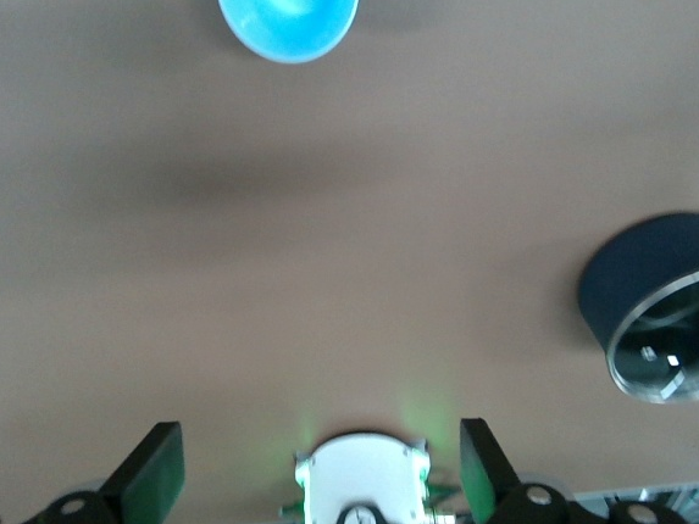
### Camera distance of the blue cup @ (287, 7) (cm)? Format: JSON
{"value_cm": 32.2}

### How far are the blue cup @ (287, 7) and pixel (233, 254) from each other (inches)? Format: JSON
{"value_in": 8.7}

